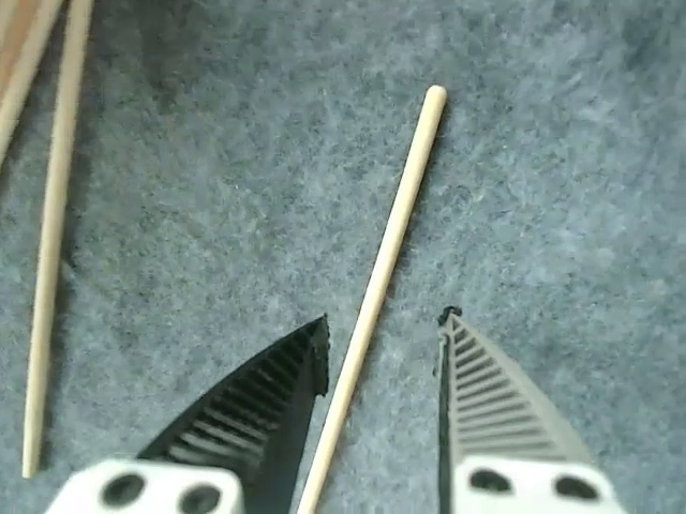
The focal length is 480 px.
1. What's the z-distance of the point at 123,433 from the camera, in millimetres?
~178 millimetres
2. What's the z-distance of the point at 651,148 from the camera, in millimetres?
~138 millimetres
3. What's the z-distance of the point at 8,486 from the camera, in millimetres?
~191 millimetres
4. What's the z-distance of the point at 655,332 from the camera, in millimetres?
~148 millimetres
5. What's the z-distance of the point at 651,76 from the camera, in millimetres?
~134 millimetres
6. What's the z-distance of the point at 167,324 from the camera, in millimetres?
~167 millimetres
